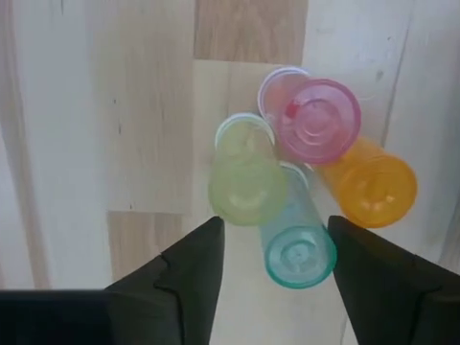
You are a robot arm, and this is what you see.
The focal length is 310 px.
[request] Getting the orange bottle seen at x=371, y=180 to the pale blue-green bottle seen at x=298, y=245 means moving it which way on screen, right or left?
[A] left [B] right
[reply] [A]
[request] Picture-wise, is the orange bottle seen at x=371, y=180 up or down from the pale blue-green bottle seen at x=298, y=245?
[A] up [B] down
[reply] [A]
